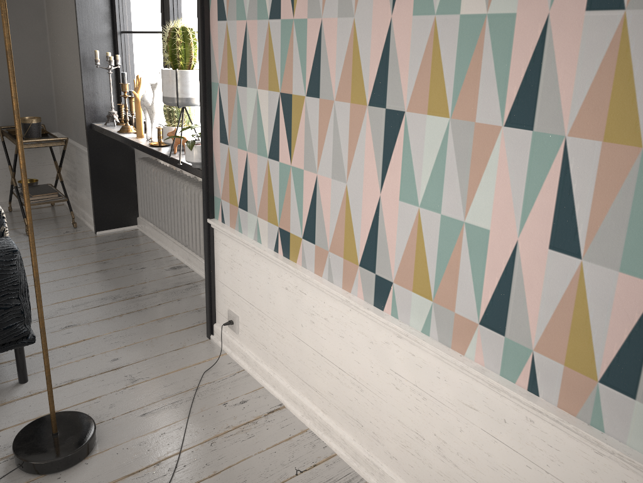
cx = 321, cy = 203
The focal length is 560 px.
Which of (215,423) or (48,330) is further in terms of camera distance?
(48,330)

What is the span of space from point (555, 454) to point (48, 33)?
4515 mm

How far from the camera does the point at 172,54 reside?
2524 millimetres

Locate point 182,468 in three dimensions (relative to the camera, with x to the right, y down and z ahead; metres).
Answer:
(-0.46, 0.87, 1.83)

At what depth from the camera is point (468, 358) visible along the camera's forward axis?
142 centimetres

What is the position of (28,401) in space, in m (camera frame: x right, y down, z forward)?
(-1.13, 0.76, 2.14)

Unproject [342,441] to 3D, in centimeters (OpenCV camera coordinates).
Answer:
(7, 81, 190)

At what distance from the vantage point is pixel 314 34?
5.69ft

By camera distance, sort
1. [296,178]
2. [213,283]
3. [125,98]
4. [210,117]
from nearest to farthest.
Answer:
[296,178] → [210,117] → [213,283] → [125,98]

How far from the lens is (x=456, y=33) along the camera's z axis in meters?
1.31

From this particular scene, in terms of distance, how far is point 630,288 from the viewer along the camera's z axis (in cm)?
108

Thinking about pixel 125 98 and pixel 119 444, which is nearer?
pixel 119 444

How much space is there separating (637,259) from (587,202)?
5.5 inches

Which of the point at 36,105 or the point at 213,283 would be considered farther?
the point at 36,105

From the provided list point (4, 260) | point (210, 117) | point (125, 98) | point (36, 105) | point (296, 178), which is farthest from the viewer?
point (36, 105)

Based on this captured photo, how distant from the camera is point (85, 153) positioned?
3953 millimetres

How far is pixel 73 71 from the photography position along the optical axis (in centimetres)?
395

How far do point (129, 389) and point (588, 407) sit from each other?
1.73 meters

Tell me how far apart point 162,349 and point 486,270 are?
172 centimetres

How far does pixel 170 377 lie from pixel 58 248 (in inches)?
71.5

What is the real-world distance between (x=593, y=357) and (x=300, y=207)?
3.45 ft

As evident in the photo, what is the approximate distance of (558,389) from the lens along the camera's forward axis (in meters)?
1.23

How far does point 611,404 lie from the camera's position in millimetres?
1141
